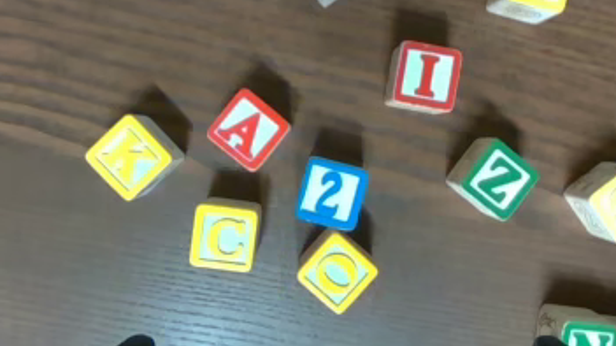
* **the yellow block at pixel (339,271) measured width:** 3 cm
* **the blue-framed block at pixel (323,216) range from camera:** 27 cm
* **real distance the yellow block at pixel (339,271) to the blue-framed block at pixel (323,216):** 3 cm
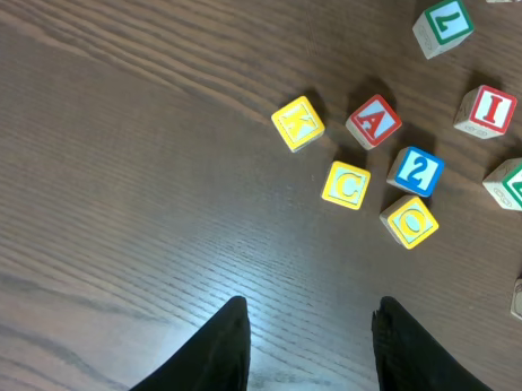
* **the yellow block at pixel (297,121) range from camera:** 27 cm
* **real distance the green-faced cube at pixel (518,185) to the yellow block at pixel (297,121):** 17 cm
